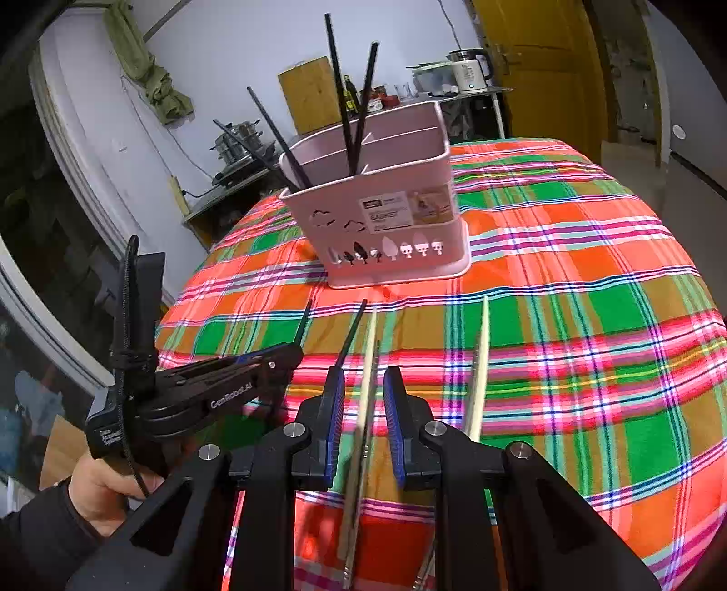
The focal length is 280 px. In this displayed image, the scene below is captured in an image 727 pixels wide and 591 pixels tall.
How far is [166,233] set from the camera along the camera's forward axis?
1.137 m

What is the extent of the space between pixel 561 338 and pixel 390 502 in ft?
0.509

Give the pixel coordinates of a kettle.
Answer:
(473, 71)

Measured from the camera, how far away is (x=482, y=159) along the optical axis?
1.300 feet

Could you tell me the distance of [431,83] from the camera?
114.5 cm

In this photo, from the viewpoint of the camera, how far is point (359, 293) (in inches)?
10.61

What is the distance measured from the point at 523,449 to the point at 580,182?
1.199 ft

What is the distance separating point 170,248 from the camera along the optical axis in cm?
116.9

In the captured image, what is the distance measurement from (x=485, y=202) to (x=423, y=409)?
0.950 feet

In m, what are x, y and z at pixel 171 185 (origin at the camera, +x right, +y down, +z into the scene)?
(-1.027, -0.644, 1.152)

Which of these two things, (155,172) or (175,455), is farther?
(155,172)

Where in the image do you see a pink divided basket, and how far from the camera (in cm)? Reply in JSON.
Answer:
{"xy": [386, 218], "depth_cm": 21.7}

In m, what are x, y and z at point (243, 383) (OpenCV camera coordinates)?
(-0.068, 0.045, 0.147)

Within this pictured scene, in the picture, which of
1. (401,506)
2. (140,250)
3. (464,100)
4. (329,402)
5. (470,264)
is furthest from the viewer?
(464,100)

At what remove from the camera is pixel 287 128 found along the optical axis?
4.700 ft

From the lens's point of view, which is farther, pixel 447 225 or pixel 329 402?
pixel 447 225

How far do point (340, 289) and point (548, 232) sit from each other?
0.731ft

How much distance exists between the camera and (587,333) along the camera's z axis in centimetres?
14.9

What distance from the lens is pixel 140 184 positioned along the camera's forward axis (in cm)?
95.6

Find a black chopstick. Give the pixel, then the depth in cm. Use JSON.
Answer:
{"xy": [303, 325], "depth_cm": 26.6}
